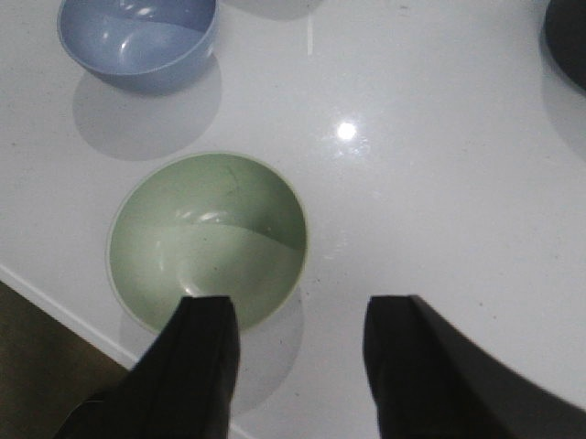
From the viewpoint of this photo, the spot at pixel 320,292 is 0.338 meters away.
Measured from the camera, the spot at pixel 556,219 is 0.352 meters away.
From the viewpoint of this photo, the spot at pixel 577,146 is 0.375 meters away.
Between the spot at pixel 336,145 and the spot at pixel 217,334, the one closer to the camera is the spot at pixel 217,334.
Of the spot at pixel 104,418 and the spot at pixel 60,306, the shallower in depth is the spot at pixel 104,418.
